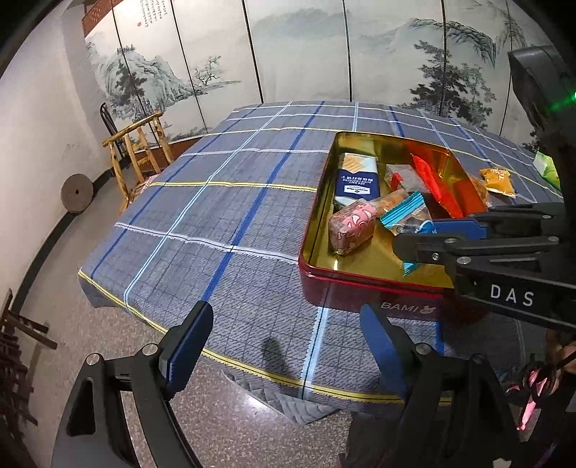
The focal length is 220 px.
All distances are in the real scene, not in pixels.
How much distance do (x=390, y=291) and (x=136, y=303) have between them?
0.238m

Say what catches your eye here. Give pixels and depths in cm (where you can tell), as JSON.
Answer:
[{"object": "checked tablecloth", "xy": [223, 216], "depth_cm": 26.1}, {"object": "wooden chair", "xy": [139, 155]}, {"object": "green packet", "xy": [547, 169]}]

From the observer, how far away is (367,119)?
44.0cm

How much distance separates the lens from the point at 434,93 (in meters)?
0.737

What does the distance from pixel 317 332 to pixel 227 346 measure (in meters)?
0.072

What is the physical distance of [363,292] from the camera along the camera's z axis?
139 millimetres

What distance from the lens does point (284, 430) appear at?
0.533m

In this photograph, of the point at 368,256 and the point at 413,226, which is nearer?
the point at 413,226

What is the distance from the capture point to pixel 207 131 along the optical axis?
1.354 metres

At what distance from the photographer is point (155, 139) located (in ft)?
4.718

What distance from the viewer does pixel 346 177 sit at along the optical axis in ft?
0.835

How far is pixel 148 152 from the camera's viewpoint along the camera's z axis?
0.997 m

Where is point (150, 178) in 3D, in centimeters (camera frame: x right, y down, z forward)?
(-77.3, -37.8, 104.9)

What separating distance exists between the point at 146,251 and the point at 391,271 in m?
0.280

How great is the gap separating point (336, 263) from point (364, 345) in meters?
0.078

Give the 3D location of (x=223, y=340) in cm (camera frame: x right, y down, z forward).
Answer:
(-5.2, 7.8, 16.3)

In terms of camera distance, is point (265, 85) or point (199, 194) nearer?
point (199, 194)
